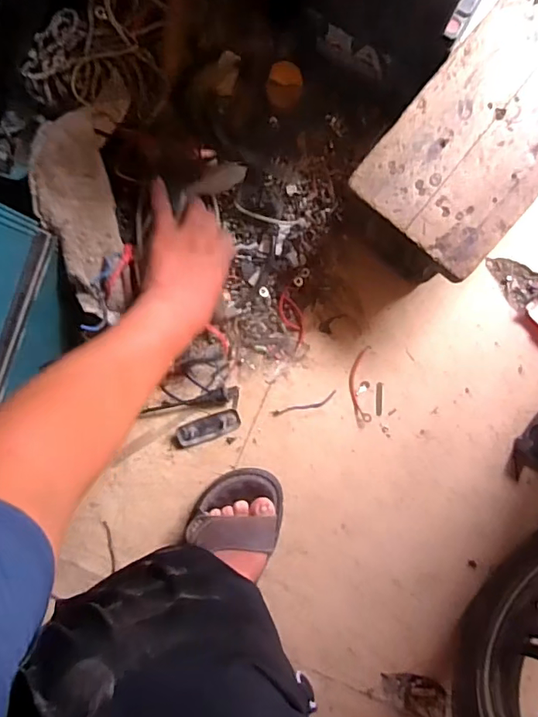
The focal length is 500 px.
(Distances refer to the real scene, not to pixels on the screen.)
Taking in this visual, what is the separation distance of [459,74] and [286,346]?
350 mm

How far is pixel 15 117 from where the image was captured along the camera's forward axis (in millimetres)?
637

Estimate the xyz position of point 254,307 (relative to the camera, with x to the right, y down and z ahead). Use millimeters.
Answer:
(-19, -66, 656)

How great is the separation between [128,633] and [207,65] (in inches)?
24.78

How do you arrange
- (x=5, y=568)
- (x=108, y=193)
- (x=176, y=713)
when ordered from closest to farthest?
1. (x=176, y=713)
2. (x=5, y=568)
3. (x=108, y=193)

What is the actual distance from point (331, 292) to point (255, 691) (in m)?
0.515

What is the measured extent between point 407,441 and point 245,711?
1.653ft

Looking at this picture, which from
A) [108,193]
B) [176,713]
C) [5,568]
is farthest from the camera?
[108,193]

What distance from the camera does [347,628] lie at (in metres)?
0.680

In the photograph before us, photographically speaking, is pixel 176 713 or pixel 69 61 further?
pixel 69 61

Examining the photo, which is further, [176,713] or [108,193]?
[108,193]

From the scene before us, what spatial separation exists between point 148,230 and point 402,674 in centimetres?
67.4

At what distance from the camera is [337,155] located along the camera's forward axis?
651mm

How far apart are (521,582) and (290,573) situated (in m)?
0.284

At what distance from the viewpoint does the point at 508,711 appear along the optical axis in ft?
1.760

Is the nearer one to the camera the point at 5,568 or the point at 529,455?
the point at 5,568

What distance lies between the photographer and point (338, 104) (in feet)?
2.143

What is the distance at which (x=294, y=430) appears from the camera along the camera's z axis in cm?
66.8

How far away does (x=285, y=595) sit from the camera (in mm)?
667

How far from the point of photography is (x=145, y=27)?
601 millimetres

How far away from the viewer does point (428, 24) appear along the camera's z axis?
19.11 inches

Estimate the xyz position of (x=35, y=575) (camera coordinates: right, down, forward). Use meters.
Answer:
(-0.121, 0.112, 0.255)

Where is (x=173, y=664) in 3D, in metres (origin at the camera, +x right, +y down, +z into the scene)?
(-0.038, 0.121, 0.194)
